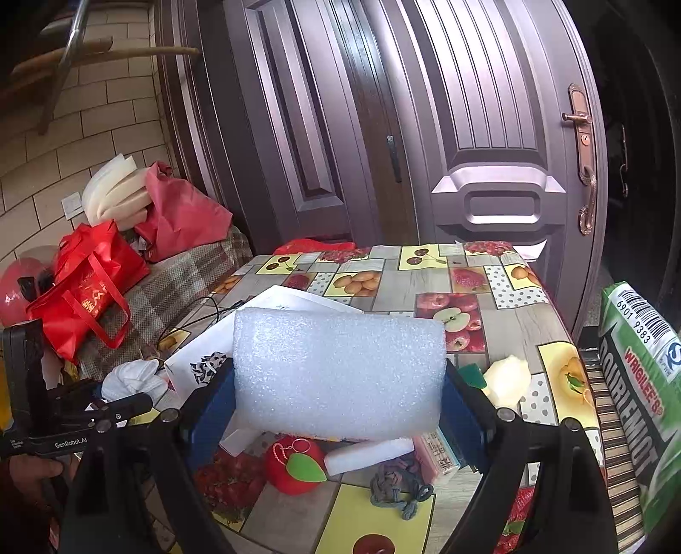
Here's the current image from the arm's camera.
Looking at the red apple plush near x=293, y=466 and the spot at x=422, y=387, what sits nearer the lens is the spot at x=422, y=387.
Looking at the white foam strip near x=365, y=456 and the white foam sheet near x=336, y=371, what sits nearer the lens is the white foam sheet.
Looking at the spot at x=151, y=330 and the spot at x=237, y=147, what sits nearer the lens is the spot at x=151, y=330.
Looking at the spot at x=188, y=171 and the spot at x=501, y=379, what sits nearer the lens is the spot at x=501, y=379.
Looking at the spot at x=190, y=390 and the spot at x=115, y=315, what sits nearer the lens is the spot at x=190, y=390.
